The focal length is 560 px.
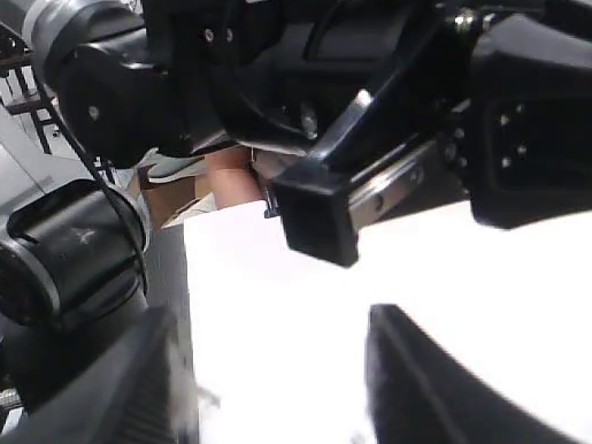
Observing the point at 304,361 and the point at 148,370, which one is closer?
the point at 148,370

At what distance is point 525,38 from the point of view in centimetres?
14.2

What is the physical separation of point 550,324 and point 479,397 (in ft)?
1.267

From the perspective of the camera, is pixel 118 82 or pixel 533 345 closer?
pixel 118 82

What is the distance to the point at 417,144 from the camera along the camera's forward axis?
15.6cm

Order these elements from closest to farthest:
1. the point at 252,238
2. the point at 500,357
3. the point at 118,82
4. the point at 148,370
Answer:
the point at 148,370 < the point at 118,82 < the point at 500,357 < the point at 252,238

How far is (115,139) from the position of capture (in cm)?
26.0

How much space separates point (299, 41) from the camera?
191 millimetres

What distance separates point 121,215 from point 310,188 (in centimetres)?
24.9

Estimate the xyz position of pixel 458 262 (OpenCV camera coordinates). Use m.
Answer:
(0.147, 0.037, 0.524)

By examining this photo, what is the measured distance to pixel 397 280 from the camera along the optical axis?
0.517 metres

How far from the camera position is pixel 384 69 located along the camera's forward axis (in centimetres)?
15.7

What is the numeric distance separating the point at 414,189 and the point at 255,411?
0.295 m

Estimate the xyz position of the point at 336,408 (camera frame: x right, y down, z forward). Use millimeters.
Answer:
(27, 126, 392)

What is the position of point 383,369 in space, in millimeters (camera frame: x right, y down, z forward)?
(16, 27, 108)

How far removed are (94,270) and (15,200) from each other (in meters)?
0.063

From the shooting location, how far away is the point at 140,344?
9.6 centimetres

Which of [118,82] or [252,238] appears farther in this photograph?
[252,238]

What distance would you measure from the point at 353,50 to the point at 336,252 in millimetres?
70

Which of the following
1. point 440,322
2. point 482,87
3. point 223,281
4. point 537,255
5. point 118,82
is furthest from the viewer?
point 223,281

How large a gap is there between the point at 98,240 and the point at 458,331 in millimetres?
273

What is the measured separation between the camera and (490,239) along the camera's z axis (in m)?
0.550

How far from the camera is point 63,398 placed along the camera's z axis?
81 millimetres
